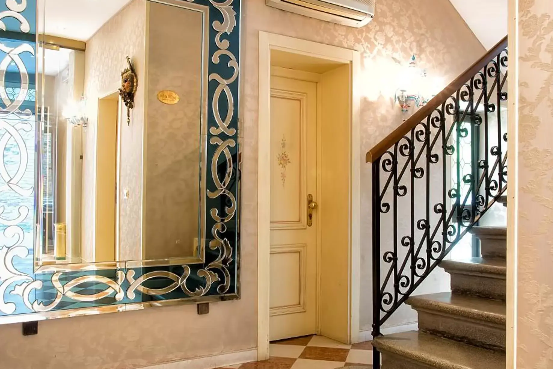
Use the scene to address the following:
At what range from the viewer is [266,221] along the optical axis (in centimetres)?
325

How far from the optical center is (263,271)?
10.6 ft

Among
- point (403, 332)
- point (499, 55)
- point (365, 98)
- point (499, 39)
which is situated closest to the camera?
point (403, 332)

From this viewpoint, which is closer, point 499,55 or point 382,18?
point 499,55

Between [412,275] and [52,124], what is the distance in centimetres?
219

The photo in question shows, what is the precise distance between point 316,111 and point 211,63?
3.85 ft

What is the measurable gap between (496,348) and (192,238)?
5.99 ft

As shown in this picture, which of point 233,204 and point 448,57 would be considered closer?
point 233,204

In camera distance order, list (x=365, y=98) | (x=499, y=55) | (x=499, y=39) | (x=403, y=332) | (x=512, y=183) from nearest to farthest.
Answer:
(x=512, y=183), (x=403, y=332), (x=499, y=55), (x=365, y=98), (x=499, y=39)

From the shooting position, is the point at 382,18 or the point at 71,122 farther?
the point at 382,18

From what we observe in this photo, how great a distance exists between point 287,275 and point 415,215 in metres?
1.15

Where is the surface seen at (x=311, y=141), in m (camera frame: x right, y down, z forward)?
(0.29, -0.35, 3.96)

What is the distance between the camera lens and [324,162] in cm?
389

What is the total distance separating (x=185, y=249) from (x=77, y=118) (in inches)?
38.7

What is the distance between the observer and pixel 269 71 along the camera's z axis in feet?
11.2

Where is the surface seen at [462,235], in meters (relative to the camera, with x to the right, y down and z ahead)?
(1.14, 0.32, 2.90)

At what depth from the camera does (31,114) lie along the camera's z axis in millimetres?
2556

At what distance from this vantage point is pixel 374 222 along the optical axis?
2607 millimetres

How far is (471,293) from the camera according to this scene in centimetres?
264

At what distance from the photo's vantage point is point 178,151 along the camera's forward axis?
3007 mm

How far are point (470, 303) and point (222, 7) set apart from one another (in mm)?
2339

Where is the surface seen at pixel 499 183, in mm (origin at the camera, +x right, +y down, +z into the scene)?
(1514, -3, 3234)

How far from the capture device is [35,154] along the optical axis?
2547 millimetres
